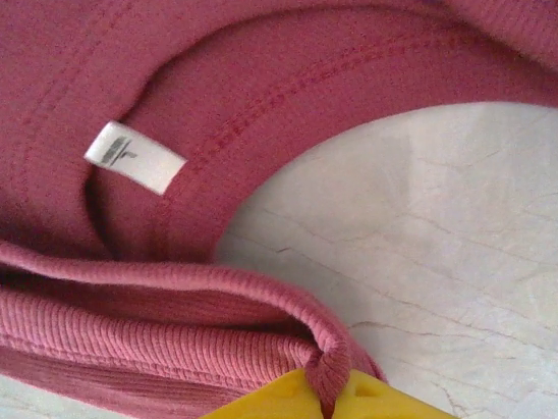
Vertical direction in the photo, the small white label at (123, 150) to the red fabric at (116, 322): down.
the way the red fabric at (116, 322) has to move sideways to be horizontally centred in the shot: right.
